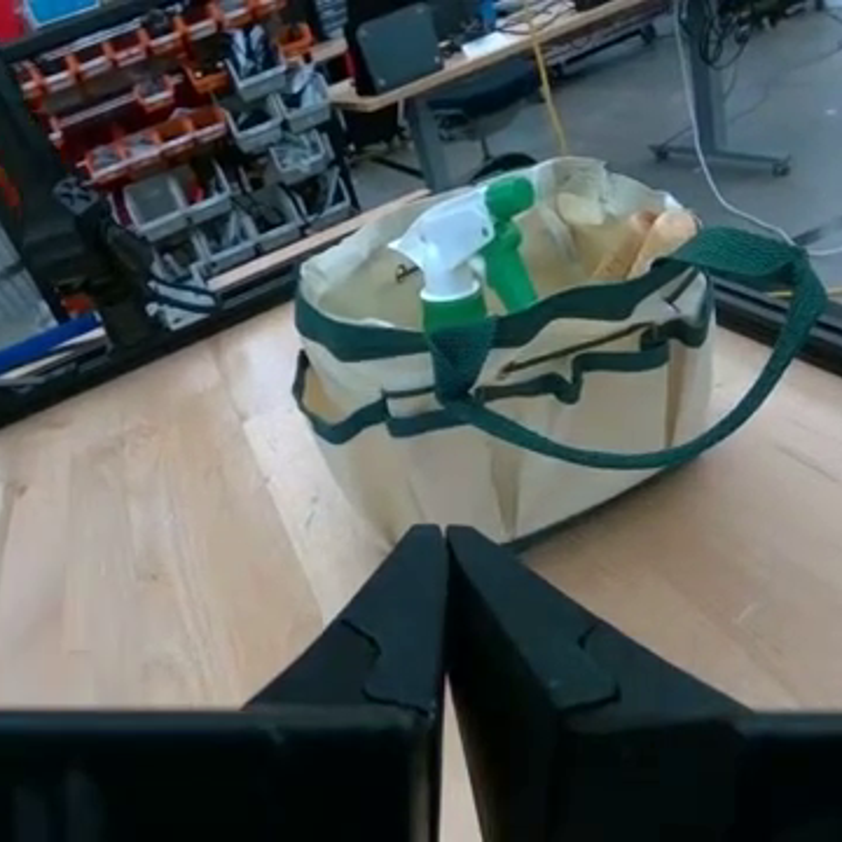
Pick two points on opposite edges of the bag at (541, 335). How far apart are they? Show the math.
Actual size ≈ 18.2 cm
Edges: (320, 444), (749, 234)
Apparent size = √((749 - 320)² + (444 - 234)²) = 478 px
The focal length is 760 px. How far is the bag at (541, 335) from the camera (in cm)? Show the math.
Distance = focal length × actual size / apparent size = 760 × 18.2 / 478 = 28.9 cm
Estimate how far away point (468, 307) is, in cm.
34.9
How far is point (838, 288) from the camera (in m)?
2.04
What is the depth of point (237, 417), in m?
0.59
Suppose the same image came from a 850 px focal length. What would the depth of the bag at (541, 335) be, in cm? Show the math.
Distance = focal length × actual size / apparent size = 850 × 18.2 / 478 = 32.4 cm
